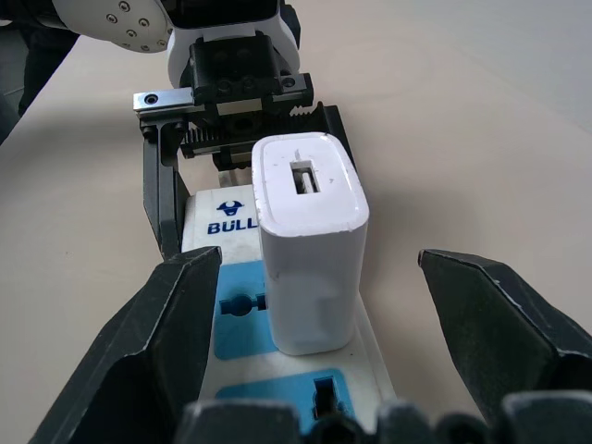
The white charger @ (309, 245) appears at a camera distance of 3.3 in.
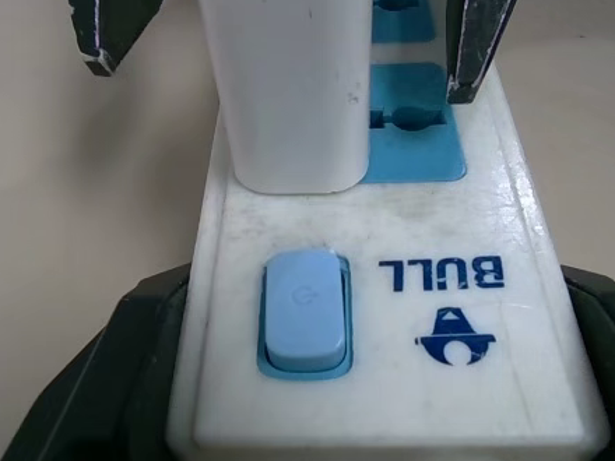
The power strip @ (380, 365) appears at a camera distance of 2.9 in.
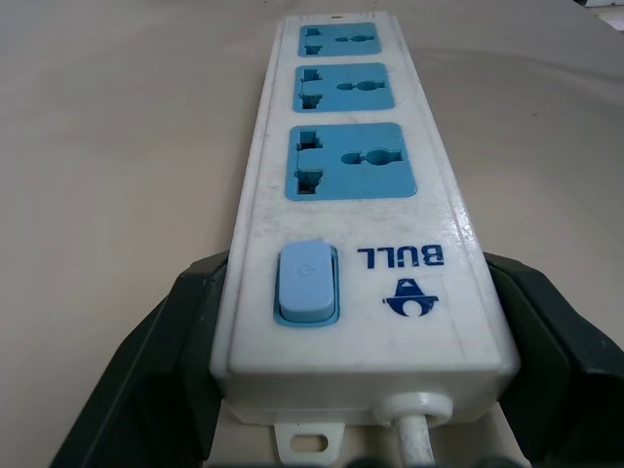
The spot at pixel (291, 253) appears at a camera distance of 3.1 in.
